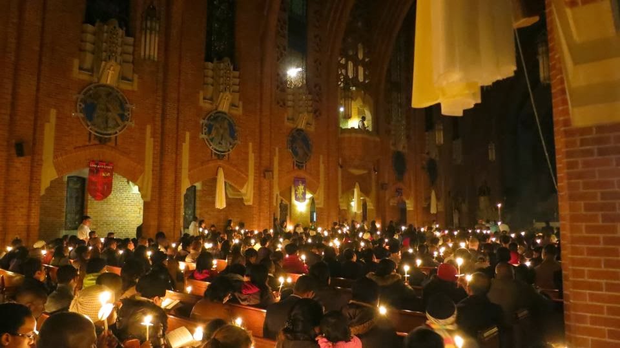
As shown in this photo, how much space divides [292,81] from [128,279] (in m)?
16.1

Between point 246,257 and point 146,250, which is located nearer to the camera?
point 246,257

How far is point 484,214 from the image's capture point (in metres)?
31.5

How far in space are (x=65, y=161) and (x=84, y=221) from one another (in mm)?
1804

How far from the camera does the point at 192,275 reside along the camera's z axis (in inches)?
327

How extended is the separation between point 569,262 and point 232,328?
8.65 feet

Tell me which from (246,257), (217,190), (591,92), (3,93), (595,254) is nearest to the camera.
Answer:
(591,92)

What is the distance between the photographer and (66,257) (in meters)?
8.75

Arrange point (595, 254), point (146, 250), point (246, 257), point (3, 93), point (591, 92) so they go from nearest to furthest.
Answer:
point (591, 92)
point (595, 254)
point (246, 257)
point (146, 250)
point (3, 93)

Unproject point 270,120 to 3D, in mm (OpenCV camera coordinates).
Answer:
(-1645, -2256, 18875)

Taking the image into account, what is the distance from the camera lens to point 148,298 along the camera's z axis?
15.8ft

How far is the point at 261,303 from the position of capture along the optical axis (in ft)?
18.4

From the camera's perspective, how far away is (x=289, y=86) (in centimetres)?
2016

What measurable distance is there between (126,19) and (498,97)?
25.5 metres

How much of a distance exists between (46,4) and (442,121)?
79.8 ft

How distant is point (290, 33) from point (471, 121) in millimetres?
17216

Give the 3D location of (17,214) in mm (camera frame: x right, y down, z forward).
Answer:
(-7745, 1076, 11859)

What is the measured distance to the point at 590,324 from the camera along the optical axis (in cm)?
333

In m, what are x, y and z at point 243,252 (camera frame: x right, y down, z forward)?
(-1.62, 1.91, 10.84)

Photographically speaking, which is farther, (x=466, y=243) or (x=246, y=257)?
(x=466, y=243)

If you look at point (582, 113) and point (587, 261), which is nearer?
point (582, 113)

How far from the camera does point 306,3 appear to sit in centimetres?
2125

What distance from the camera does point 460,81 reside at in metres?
2.82
